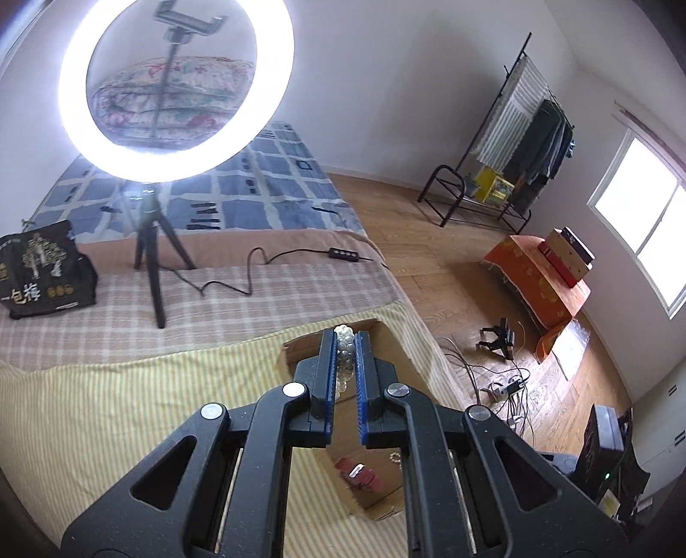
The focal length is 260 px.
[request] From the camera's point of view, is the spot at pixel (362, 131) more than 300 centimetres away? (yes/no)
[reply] no
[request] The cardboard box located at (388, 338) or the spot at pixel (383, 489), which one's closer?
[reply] Comparing the spot at pixel (383, 489) and the cardboard box located at (388, 338), the smaller distance from the camera belongs to the spot at pixel (383, 489).
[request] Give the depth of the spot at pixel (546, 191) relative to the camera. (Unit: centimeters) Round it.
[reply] The spot at pixel (546, 191) lies at roughly 224 centimetres from the camera.
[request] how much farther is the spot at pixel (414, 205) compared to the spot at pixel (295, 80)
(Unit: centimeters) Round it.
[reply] The spot at pixel (414, 205) sits deeper in the scene than the spot at pixel (295, 80), by 70 centimetres.
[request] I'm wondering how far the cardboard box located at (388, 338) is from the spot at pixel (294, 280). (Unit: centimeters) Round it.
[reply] Going straight from the spot at pixel (294, 280) to the cardboard box located at (388, 338) covers 21 centimetres.
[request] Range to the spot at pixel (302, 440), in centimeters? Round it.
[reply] From the viewpoint of this photo, the spot at pixel (302, 440) is 6 centimetres away.
